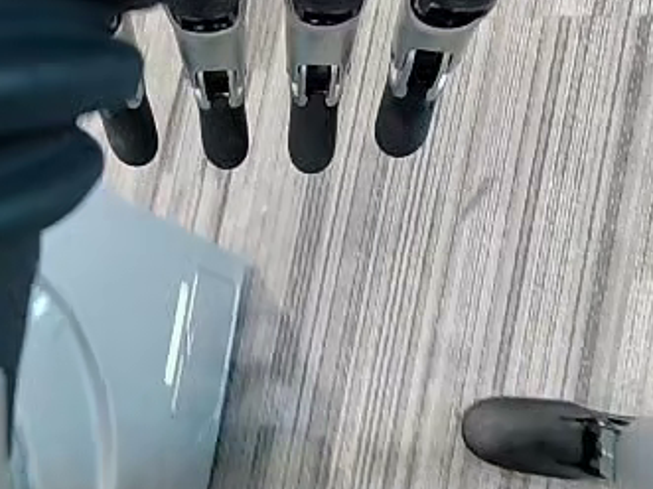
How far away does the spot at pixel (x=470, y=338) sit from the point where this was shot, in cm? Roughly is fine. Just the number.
62
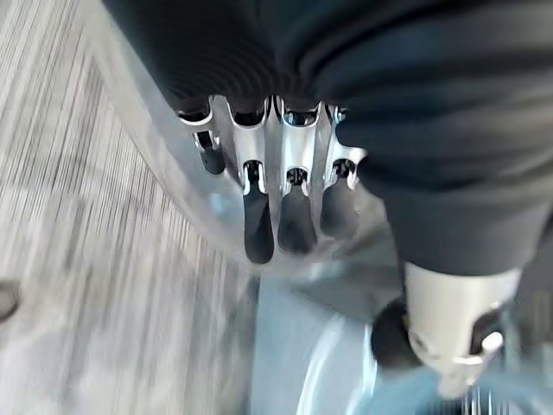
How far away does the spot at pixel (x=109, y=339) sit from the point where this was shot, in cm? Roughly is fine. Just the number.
46
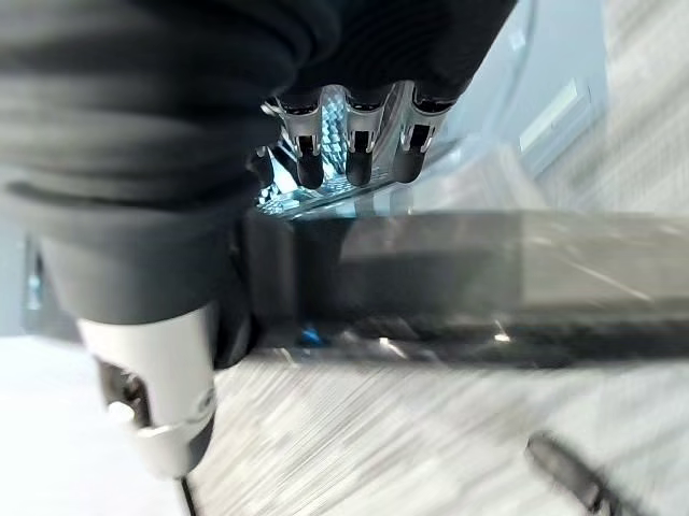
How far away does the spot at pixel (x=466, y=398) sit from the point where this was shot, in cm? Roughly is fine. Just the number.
68
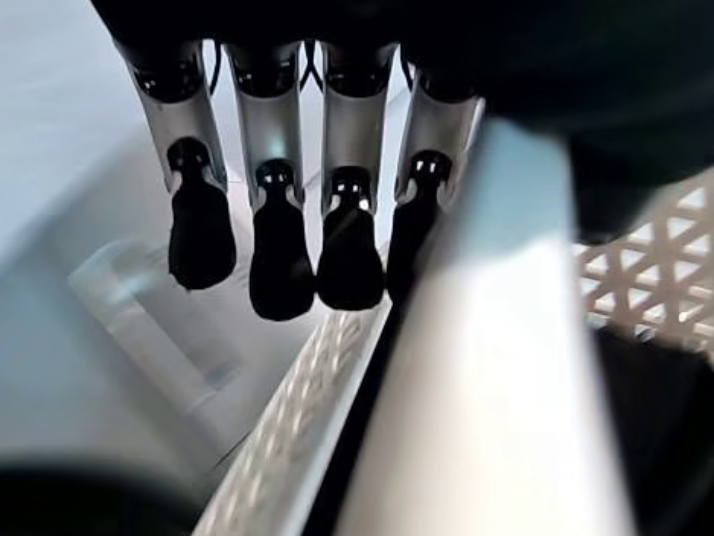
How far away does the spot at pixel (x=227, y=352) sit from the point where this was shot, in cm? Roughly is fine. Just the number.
33
